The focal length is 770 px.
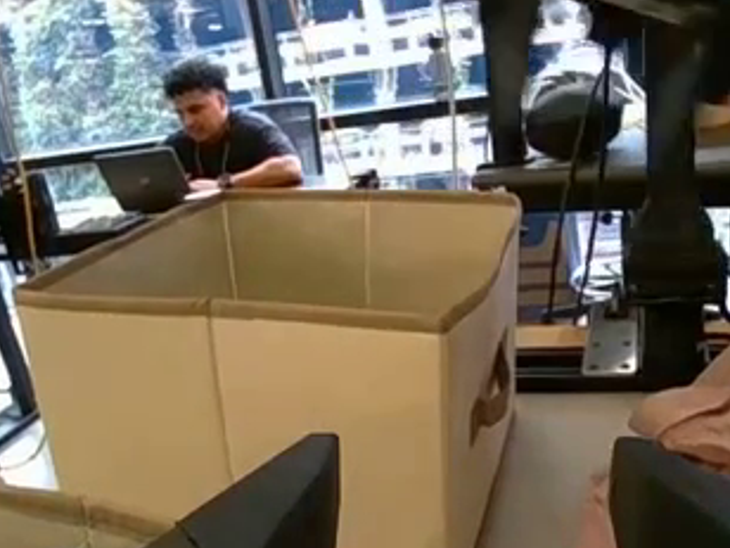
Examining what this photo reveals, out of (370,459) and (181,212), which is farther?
(181,212)

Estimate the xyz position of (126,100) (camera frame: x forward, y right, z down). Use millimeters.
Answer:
(3800, -1147, -827)

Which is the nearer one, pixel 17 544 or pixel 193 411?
pixel 17 544

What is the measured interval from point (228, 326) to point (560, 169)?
76.4 cm

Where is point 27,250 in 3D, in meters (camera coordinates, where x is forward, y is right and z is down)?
(2.420, -1.051, -0.070)

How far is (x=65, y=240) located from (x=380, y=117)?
166.6cm

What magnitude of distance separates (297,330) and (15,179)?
2.314 meters

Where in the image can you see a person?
(212, 131)

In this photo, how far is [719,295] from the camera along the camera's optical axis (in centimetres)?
69.6

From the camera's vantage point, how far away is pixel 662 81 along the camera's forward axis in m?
0.643

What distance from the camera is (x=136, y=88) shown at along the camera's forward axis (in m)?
3.779

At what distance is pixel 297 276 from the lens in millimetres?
748

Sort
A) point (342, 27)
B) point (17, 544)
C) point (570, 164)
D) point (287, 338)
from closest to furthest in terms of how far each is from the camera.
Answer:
point (17, 544) < point (287, 338) < point (570, 164) < point (342, 27)

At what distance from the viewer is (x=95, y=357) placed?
484 millimetres

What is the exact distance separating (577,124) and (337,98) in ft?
8.569

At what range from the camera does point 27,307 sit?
487mm

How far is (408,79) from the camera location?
11.538 ft

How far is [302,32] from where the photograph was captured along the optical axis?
11.627 ft
